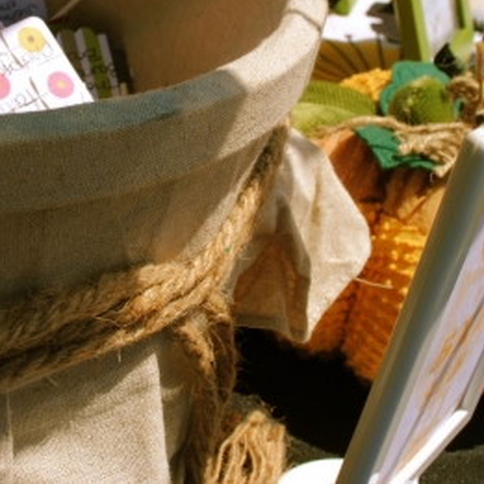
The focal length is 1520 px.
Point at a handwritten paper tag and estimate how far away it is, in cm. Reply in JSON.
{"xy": [19, 71], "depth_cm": 82.6}
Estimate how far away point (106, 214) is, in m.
0.688
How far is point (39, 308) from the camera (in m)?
0.686
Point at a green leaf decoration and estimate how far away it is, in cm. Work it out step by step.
Position in the image: (390, 149)
Edge pixels: (353, 130), (433, 169)
Size in the image = sqrt((433 - 353)**2 + (169 - 130)**2) = 89 px
Actual size ~ 5.5 cm
Distance from the camera = focal length * actual size / size in the image = 1520 * 5.5 / 89 = 93.9 cm
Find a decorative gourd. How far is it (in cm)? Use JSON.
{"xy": [405, 245], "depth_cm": 93.4}
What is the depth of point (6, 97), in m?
0.813
